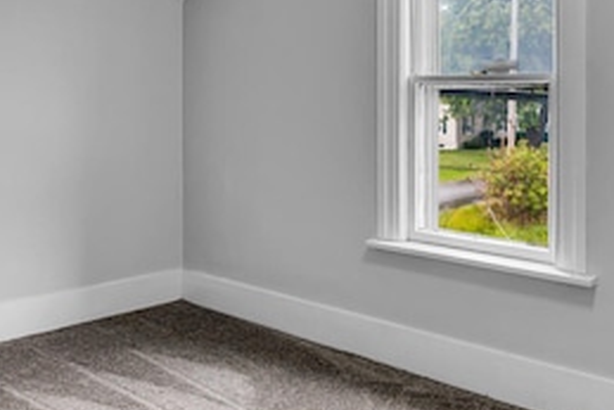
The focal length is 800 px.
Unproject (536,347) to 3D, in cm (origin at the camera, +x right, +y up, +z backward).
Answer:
(88, -53, -305)

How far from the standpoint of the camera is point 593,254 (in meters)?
2.83

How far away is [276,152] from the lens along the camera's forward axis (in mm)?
4091

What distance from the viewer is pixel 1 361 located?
3.80 meters

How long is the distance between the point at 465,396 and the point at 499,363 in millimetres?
191

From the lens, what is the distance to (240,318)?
4350 mm

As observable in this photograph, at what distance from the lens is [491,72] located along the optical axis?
3174 millimetres

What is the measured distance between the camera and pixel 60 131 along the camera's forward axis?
4221 millimetres

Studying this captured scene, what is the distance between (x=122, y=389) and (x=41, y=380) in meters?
0.38

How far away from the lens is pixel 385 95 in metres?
3.49

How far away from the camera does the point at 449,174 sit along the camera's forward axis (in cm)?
348

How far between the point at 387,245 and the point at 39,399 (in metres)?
1.53

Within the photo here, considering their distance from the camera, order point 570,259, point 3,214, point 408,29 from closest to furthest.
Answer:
point 570,259 < point 408,29 < point 3,214

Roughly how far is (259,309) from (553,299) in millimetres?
1731

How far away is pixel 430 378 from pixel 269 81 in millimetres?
1667

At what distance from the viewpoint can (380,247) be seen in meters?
3.57

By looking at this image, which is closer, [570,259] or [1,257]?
[570,259]

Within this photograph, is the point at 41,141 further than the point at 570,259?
Yes

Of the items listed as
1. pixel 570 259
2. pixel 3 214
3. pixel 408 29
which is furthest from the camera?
pixel 3 214

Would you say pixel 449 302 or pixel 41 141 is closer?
pixel 449 302

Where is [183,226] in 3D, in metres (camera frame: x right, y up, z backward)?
(-0.70, -0.11, -4.76)

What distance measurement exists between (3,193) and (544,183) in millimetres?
2592

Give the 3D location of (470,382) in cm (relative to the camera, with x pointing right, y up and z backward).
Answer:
(67, -71, -327)
